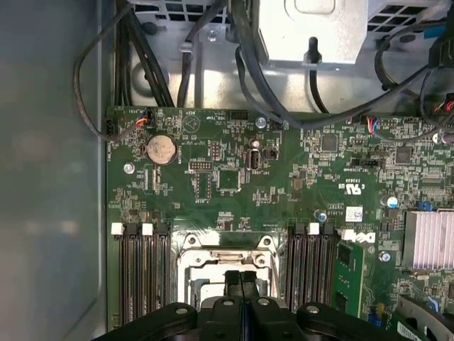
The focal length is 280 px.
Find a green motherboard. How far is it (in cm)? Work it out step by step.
Position in the image: (230, 177)
Edges: (107, 218), (405, 216)
Size in the image = sqrt((405 - 107)^2 + (218 - 216)^2) = 298 px
Actual size ≈ 22.5 cm
Depth = focal length * actual size / size in the image = 280 * 22.5 / 298 = 21.1 cm
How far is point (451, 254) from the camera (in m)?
0.21
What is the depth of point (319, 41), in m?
0.12
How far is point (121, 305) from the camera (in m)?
0.21
